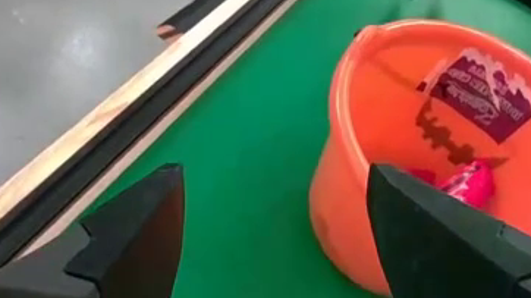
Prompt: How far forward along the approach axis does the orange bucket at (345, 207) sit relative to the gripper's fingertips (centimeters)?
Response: 12

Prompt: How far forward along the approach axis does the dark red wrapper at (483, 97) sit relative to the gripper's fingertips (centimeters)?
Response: 20

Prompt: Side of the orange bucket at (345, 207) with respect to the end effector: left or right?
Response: right

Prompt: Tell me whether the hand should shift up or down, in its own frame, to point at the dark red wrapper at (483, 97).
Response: down

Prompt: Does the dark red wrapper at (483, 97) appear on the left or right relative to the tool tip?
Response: right

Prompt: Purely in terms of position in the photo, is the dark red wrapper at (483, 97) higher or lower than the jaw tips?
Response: higher

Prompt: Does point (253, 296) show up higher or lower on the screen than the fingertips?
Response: lower

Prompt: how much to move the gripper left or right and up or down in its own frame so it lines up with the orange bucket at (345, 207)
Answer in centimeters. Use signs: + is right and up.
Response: 5, -8

